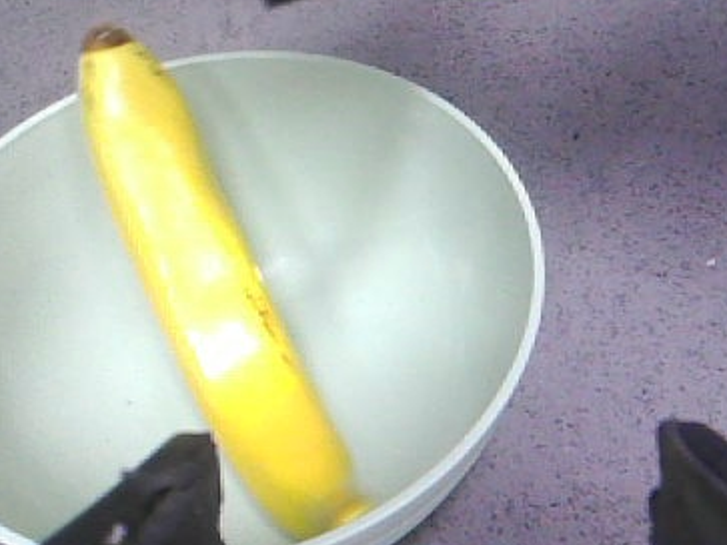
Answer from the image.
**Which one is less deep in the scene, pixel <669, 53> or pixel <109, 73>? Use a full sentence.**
Of pixel <669, 53> and pixel <109, 73>, the one in front from the camera's view is pixel <109, 73>.

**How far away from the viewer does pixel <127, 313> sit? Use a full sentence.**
Looking through the camera, pixel <127, 313> is about 0.383 metres away.

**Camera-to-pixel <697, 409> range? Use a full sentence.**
Looking through the camera, pixel <697, 409> is about 0.370 metres away.

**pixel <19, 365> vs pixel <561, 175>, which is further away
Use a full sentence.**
Depth comparison of pixel <19, 365> and pixel <561, 175>: the farther is pixel <561, 175>.

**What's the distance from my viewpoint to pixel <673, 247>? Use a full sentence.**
The camera depth at pixel <673, 247> is 0.420 metres.

